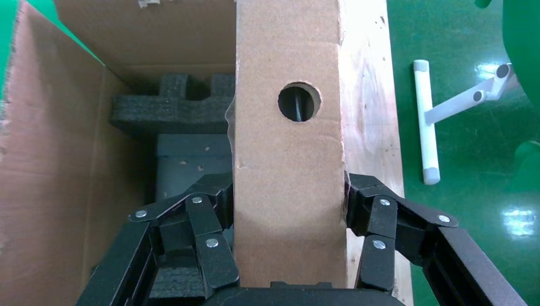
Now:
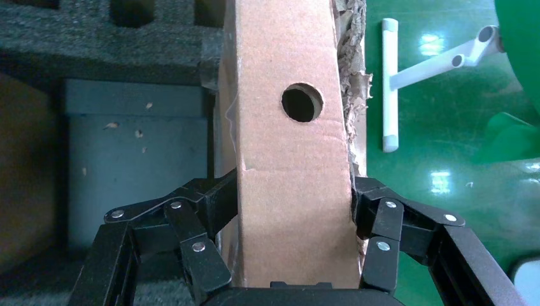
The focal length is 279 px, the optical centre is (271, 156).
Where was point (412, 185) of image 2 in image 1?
[461, 218]
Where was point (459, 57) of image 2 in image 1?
[479, 93]
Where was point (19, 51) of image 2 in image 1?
[137, 120]
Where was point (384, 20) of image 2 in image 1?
[415, 61]
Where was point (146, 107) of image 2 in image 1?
[205, 149]
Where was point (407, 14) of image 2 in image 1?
[438, 54]
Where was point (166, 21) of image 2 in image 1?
[217, 95]
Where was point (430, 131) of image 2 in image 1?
[475, 162]
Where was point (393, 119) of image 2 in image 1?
[432, 152]
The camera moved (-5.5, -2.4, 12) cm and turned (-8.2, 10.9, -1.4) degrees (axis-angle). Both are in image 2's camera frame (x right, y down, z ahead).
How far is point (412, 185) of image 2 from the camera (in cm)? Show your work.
In image 1: (461, 218)
Lens distortion: small
Without the rotation = (461, 218) rotated by (8.2, -10.9, 1.4) degrees = (388, 176)
Shift in x = 388 - 412 = -24 px
Pixels from centre = 388 - 271 = 117 px
Depth = (focal length * move right - pixels from centre * move ahead) / shift = (279 * (-5.5) - 117 * 12) / (-24) = (-1534.5 - 1404) / (-24) = -2938.5 / (-24) = 122.4 cm
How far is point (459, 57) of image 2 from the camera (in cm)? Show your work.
In image 1: (479, 93)
Lens distortion: small
Without the rotation = (479, 93) rotated by (8.2, -10.9, 1.4) degrees = (414, 63)
Shift in x = 414 - 459 = -45 px
Pixels from centre = 414 - 271 = 143 px
Depth = (focal length * move right - pixels from centre * move ahead) / shift = (279 * (-5.5) - 143 * 12) / (-45) = (-1534.5 - 1716) / (-45) = -3250.5 / (-45) = 72.2 cm
